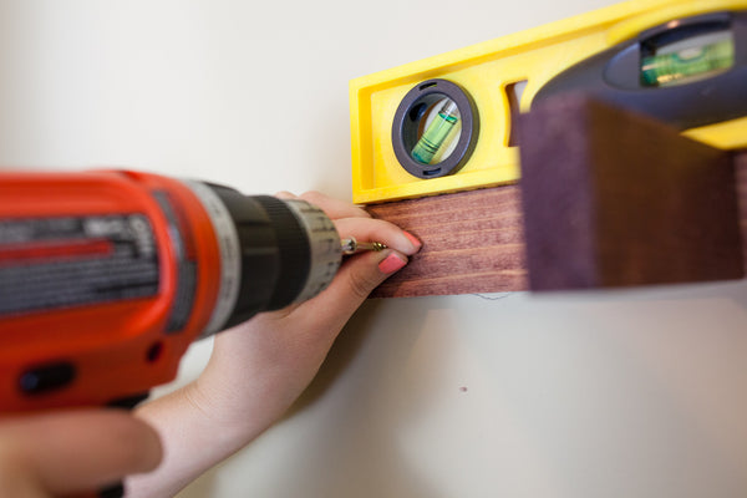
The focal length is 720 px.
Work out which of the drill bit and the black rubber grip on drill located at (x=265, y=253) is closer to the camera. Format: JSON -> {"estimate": "black rubber grip on drill"}
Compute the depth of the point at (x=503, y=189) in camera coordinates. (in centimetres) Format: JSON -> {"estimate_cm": 32}
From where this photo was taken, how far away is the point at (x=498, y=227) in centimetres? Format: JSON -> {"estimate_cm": 32}
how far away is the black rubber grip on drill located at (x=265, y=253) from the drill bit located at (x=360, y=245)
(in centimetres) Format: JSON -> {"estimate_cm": 7}
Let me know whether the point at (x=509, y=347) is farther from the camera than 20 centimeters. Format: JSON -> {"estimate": true}
